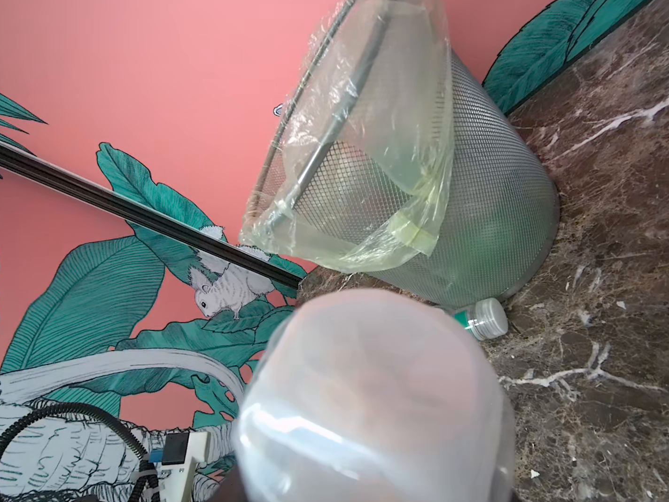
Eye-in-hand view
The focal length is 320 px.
- How far does the point at (123,262) lie from the point of view of this shot in centimeters? Number only.
= 80.6
- the point at (89,63) further from lens than the point at (315,204)
(yes/no)
= Yes.
- Give me the range from the camera to the point at (104,286). Answer in centimeters. Number only.
= 76.3
- What distance is the point at (392,268) from the camera at in centimeters? Number only.
= 31.9
- Which one's further back, the point at (372,56) or the point at (63,101)?
= point at (63,101)
- The point at (372,56) and the point at (123,262): distance in centimeters? Number only.
= 81.2
